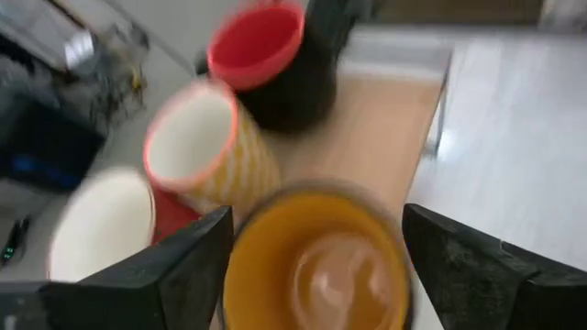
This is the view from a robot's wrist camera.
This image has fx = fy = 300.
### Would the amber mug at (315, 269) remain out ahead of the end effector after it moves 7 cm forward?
yep

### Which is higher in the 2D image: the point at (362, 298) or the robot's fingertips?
the robot's fingertips

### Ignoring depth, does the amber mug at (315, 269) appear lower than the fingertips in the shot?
yep

